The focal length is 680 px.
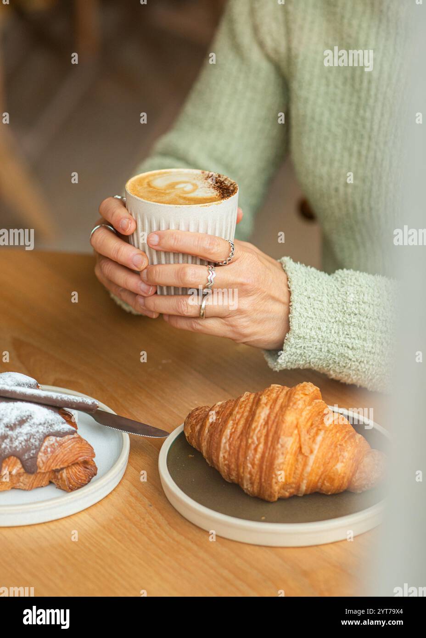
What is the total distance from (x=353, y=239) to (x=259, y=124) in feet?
0.85

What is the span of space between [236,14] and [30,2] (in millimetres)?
2983

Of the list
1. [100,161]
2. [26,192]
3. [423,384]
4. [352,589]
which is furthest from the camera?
[100,161]

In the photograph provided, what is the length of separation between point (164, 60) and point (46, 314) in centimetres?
348

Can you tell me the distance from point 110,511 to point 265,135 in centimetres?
78

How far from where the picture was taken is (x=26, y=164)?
308 centimetres

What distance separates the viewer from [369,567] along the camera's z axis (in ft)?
0.98

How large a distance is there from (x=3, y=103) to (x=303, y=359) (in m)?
3.02

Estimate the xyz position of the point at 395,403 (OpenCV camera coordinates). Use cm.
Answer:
(7, 3, 25)

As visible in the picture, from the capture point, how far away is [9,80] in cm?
356

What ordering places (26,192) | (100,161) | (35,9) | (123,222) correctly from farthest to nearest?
(35,9) > (100,161) > (26,192) > (123,222)

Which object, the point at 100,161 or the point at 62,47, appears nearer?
the point at 100,161

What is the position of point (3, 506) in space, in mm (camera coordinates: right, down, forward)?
(-171, 154, 559)

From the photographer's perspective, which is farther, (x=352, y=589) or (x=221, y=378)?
(x=221, y=378)

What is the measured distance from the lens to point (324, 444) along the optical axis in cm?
57

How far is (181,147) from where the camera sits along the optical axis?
1138 mm

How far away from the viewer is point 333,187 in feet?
3.51

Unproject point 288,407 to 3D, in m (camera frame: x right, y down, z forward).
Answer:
(0.06, 0.07, 0.58)

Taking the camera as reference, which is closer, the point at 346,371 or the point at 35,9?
the point at 346,371

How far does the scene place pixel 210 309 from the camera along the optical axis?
752 mm

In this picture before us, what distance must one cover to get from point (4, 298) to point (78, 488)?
1.52ft

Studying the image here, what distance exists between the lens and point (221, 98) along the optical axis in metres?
1.15

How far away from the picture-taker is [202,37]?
417cm
